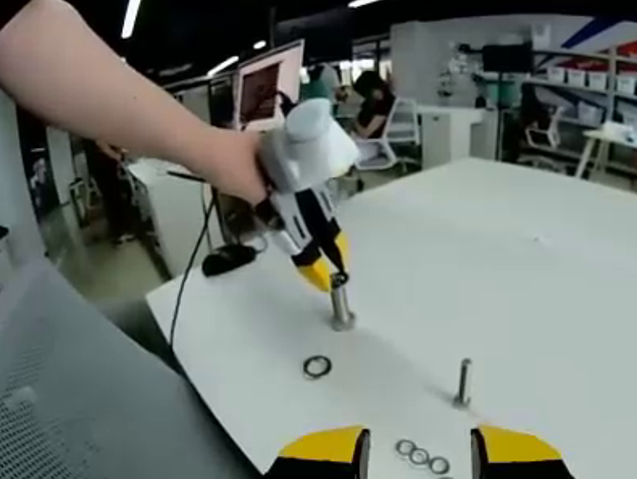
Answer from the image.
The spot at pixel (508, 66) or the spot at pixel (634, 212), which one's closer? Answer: the spot at pixel (634, 212)
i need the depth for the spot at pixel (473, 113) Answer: 3.56 meters
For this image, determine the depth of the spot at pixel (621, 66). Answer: 3.04 meters
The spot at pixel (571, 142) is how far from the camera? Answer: 3.80 meters
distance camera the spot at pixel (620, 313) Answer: 0.32 meters
